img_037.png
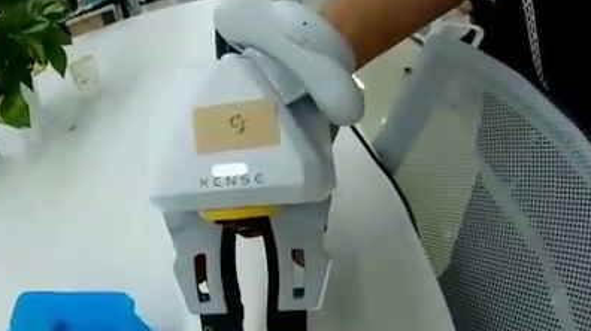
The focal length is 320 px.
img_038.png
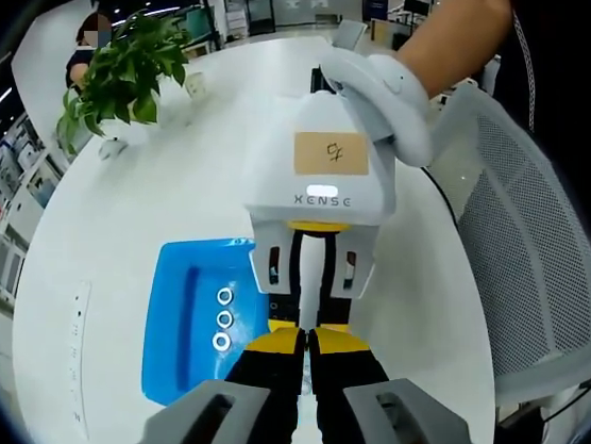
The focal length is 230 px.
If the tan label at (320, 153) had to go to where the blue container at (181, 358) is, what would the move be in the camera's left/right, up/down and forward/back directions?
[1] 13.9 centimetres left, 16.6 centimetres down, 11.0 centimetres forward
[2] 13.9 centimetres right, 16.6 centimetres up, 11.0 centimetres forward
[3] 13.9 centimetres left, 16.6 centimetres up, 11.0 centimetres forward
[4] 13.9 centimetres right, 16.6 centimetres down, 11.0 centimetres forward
[1]
